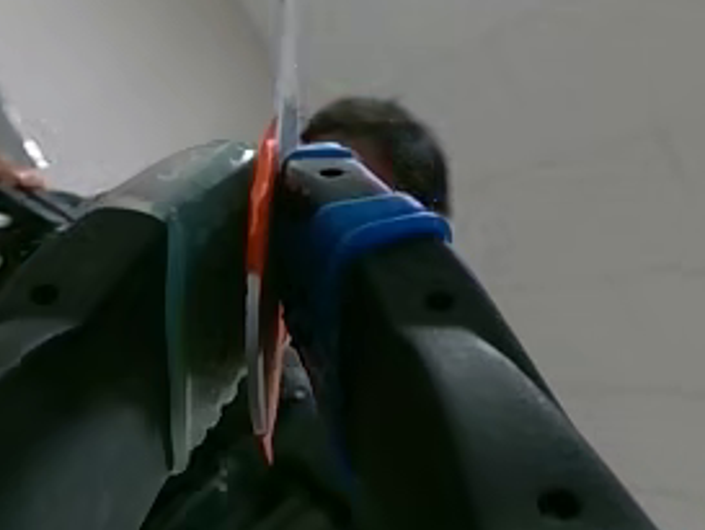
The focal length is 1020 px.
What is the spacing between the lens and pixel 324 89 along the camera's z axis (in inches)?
101.67

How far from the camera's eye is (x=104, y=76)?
100.64 inches

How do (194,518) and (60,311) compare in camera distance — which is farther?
(194,518)

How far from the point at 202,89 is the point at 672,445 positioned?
57.67 inches

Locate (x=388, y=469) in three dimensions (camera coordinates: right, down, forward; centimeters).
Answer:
(0.3, 1.8, 9.2)

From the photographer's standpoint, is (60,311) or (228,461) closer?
(60,311)

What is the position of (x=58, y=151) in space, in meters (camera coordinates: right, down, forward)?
(-0.730, -0.284, 2.500)

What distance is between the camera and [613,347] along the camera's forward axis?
2276 millimetres

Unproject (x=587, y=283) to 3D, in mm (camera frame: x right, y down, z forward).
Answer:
(511, 36, 2208)

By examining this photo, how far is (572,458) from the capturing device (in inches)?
2.84

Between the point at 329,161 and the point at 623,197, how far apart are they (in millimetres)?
1920

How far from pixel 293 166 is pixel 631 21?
169.8cm

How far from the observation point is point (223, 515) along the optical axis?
0.801 meters

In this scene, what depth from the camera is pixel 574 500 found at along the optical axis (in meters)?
0.069

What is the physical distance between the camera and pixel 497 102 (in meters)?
2.088

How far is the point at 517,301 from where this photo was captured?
2461 millimetres

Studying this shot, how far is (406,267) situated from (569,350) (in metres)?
2.376

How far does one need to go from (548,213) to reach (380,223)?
2114mm

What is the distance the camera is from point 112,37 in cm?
256.5

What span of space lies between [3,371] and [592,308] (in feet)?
7.340
